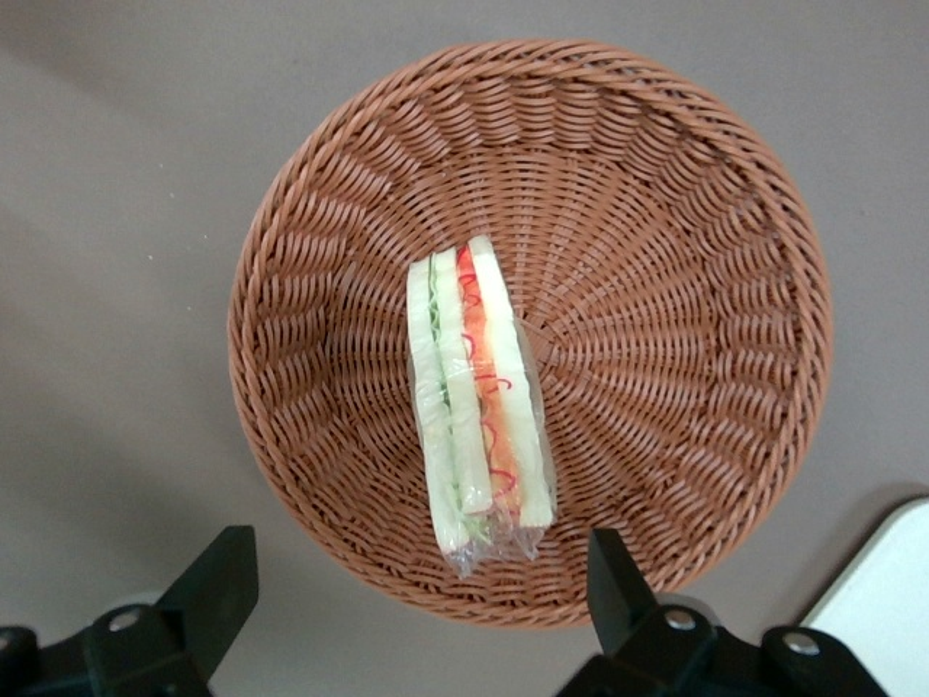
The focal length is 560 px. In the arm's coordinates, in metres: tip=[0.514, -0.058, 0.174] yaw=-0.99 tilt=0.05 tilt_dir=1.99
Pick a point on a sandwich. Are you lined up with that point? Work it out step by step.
Sandwich: pixel (478, 400)
Going straight down, the gripper lands at: (446, 456)
Gap right in the picture ≈ 0.013 m
Gap up in the picture ≈ 0.022 m
Picture right, in the arm's axes = (cos(yaw), sin(yaw)) = (cos(-0.99), sin(-0.99)) = (0.549, -0.836)
Picture up, in the arm's axes = (-sin(yaw), cos(yaw)) = (0.836, 0.549)
Move = gap right × picture right + gap up × picture up = 0.013 × (0.549, -0.836) + 0.022 × (0.836, 0.549) = (0.026, 0.001) m
Target = tip + move = (0.514, -0.058) + (0.026, 0.001) = (0.540, -0.057) m
Length of the move = √(0.026² + 0.001²) = 0.026 m
Lined up (within 0.02 m)? 0.026 ≥ 0.02, so no
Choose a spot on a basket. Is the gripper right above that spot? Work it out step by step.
Basket: pixel (682, 291)
Going straight down, the gripper lands at: (446, 456)
Gap right in the picture ≈ 0.123 m
Gap up in the picture ≈ 0.063 m
Picture right, in the arm's axes = (cos(yaw), sin(yaw)) = (cos(-0.99), sin(-0.99)) = (0.549, -0.836)
Picture up, in the arm's axes = (-sin(yaw), cos(yaw)) = (0.836, 0.549)
Move = gap right × picture right + gap up × picture up = 0.123 × (0.549, -0.836) + 0.063 × (0.836, 0.549) = (0.120, -0.068) m
Target = tip + move = (0.514, -0.058) + (0.120, -0.068) = (0.634, -0.126) m
Length of the move = √(0.120² + (-0.068)²) = 0.138 m
Lined up (within 0.02 m)? 0.138 ≥ 0.02, so no
